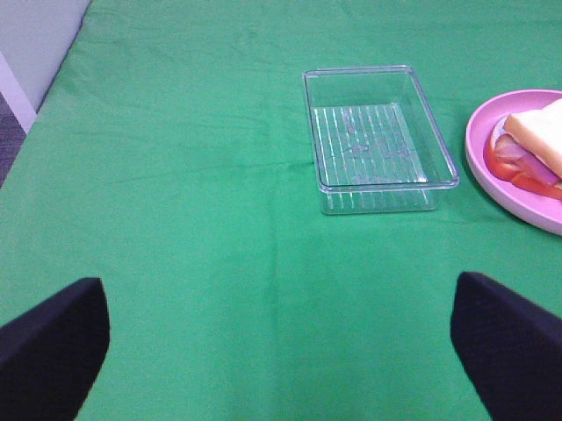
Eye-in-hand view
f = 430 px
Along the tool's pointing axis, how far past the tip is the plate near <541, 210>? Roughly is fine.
30 cm.

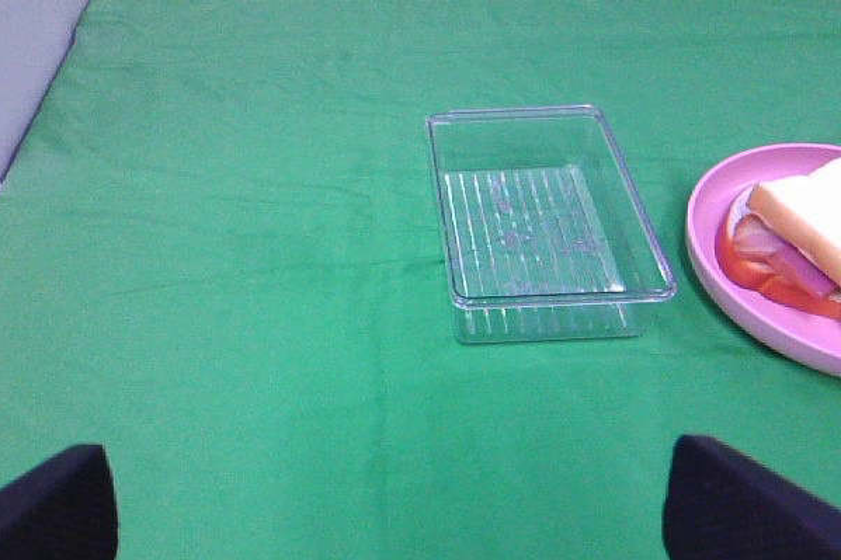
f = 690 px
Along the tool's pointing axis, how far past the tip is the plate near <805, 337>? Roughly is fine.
30 cm.

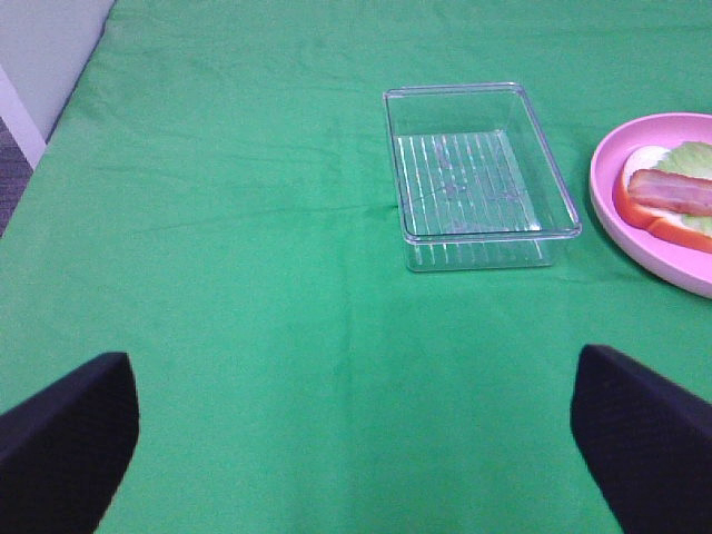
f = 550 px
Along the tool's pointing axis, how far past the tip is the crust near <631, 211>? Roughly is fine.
34 cm.

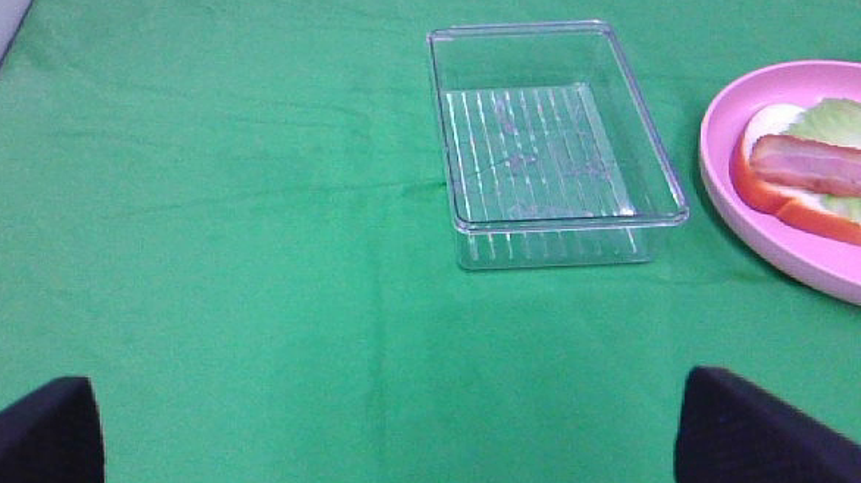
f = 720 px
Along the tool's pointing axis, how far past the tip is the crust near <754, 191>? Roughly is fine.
34 cm.

